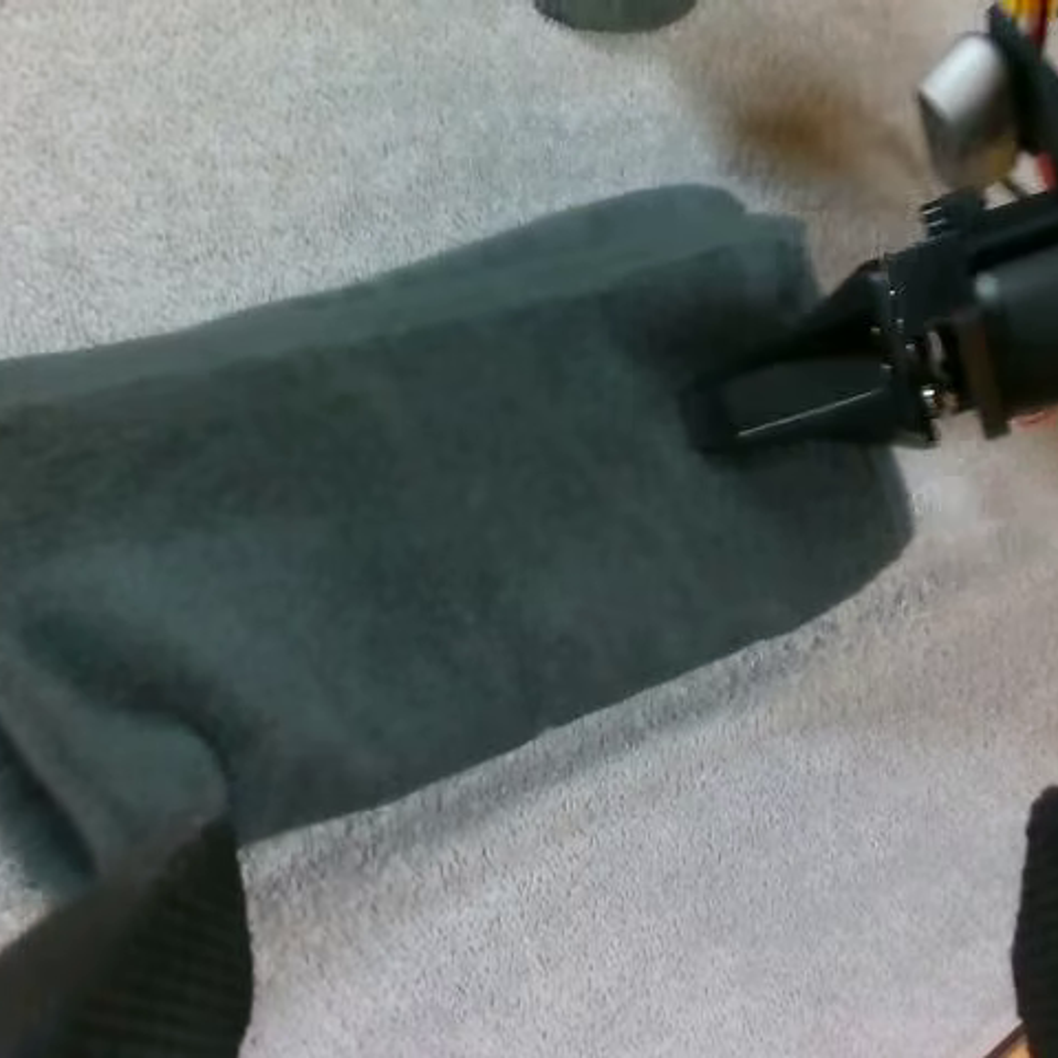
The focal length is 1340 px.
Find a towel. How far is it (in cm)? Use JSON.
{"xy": [402, 598], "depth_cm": 37.7}
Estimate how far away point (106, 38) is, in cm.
38.2
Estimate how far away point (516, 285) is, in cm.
42.6
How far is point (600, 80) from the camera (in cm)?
47.1
